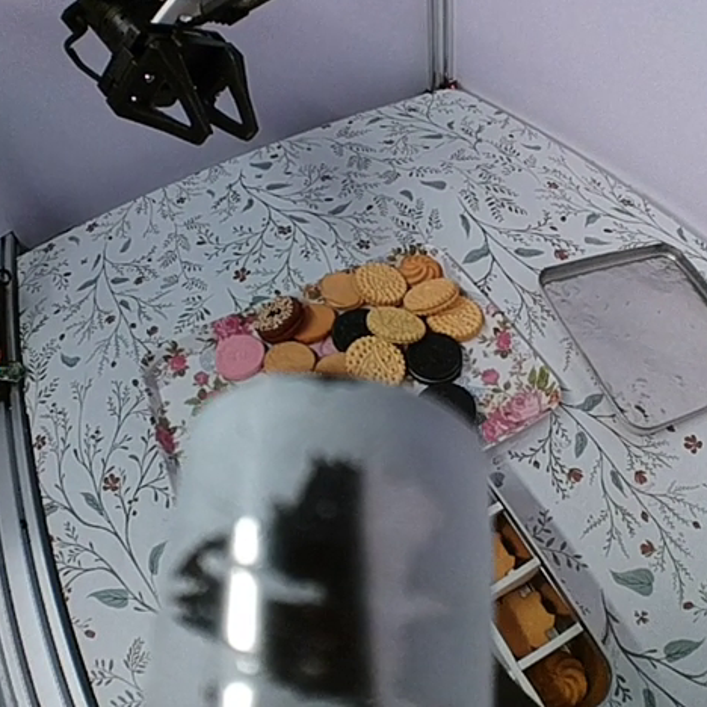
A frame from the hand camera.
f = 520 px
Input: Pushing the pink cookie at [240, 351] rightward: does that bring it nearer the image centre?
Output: Yes
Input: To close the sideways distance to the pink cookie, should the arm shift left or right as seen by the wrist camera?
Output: Left
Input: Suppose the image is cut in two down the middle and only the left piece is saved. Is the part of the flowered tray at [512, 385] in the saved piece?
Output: No
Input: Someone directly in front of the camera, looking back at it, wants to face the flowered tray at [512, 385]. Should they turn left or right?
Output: Left
